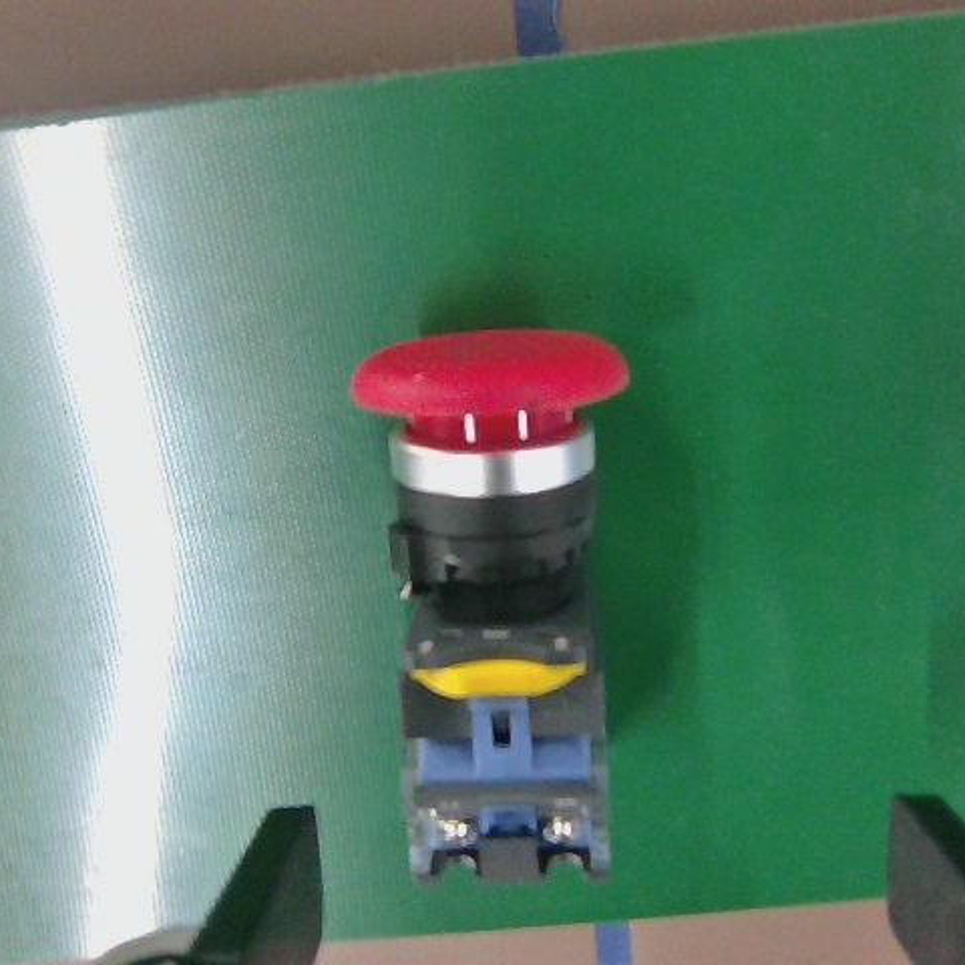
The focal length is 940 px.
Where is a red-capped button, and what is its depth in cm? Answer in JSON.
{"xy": [499, 387], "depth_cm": 12.5}
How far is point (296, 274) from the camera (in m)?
0.15
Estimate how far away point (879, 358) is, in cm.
15.0
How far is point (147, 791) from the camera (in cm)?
17.0
